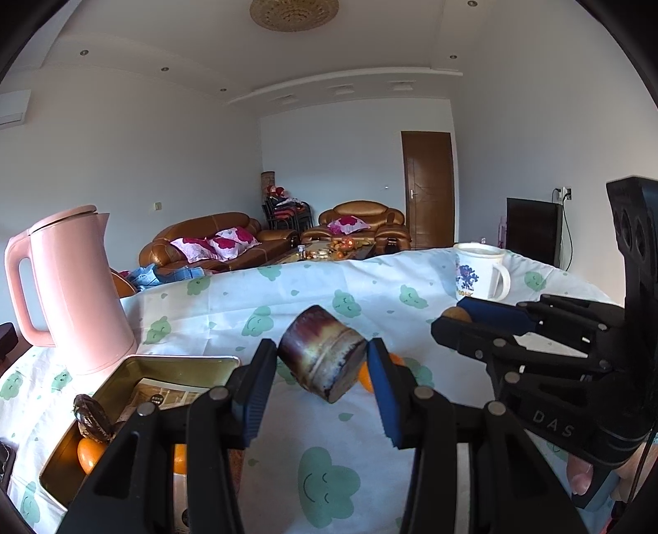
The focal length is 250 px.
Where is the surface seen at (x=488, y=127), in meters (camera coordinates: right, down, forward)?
(1.897, -1.678, 2.221)

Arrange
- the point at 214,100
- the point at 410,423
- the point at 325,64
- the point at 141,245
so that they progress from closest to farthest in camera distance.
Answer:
the point at 410,423
the point at 141,245
the point at 325,64
the point at 214,100

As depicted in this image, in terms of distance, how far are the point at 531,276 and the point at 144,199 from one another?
10.085 feet

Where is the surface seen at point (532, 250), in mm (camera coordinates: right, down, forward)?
(1381, -137, 1297)

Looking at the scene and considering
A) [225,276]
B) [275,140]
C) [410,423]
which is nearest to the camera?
[410,423]

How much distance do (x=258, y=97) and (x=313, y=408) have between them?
14.649 feet

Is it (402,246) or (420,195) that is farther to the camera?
(420,195)

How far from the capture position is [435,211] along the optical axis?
4.028m

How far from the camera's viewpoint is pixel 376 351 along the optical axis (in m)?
0.103

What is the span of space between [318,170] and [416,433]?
458.3 cm

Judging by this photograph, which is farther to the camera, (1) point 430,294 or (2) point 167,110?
(2) point 167,110

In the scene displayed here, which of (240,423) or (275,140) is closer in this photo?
(240,423)

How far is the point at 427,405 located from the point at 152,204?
10.031 feet

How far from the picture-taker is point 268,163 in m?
4.470

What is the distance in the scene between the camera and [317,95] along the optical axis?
357.0 cm

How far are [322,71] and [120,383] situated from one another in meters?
4.053

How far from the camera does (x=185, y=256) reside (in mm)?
2160

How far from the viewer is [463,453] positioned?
13.1 cm

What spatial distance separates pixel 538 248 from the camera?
123.0 cm

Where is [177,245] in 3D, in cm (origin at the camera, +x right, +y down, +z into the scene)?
(-151.2, -22.9, 219.7)

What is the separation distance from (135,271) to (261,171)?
3.779 m

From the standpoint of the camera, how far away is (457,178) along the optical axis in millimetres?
3769

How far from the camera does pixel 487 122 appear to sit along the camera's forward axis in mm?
2198
